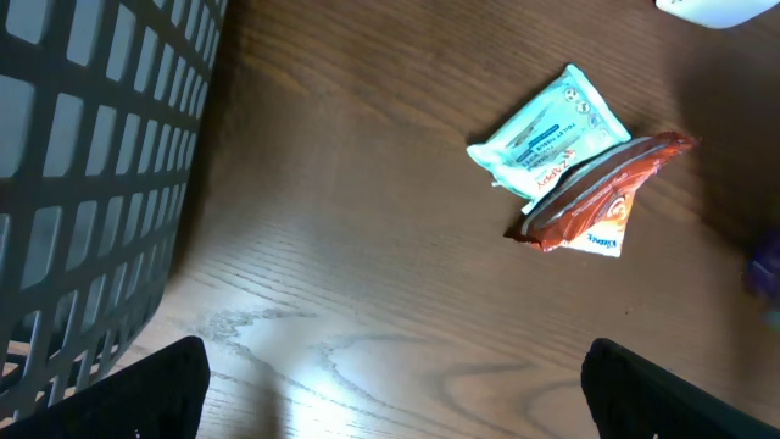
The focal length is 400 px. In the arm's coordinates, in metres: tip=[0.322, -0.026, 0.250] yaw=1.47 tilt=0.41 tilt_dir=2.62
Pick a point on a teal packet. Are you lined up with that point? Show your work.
Teal packet: at (550, 128)
Going straight down, the gripper lands at: (339, 233)
Gap right in the image ≈ 0.177 m
Gap up in the image ≈ 0.093 m
Image right, in the arm's axes = (cos(yaw), sin(yaw)) = (cos(1.47), sin(1.47)) = (0.101, 0.995)
Image up, in the arm's axes = (-sin(yaw), cos(yaw)) = (-0.995, 0.101)
Move = gap right * image right + gap up * image up = 0.177 * (0.101, 0.995) + 0.093 * (-0.995, 0.101) = (-0.075, 0.186) m
New position = tip + move = (0.322, -0.026) + (-0.075, 0.186) = (0.247, 0.160) m
Distance to move = sqrt((-0.075)^2 + 0.186^2) = 0.201 m
Lined up (within 0.02 m)? 0.201 >= 0.02, so no
